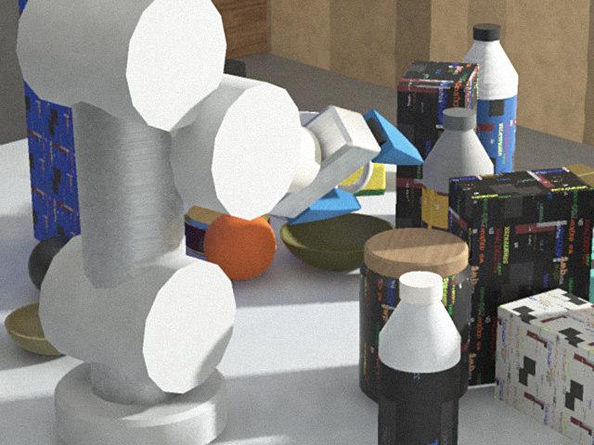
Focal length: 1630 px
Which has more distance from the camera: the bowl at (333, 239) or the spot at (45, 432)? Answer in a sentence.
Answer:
I think the bowl at (333, 239).
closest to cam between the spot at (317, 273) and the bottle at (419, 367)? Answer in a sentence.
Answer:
I'd say the bottle at (419, 367).
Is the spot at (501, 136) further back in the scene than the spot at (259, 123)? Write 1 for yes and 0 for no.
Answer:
1
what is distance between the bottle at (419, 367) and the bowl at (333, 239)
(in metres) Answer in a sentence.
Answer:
My estimate is 0.48 m.
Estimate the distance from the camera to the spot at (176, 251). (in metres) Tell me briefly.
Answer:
Somewhere near 1.18 m.
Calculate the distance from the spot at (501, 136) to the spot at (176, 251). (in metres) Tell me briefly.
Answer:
Around 0.65 m, point to point.
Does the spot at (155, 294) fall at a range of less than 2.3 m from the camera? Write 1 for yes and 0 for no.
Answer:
1
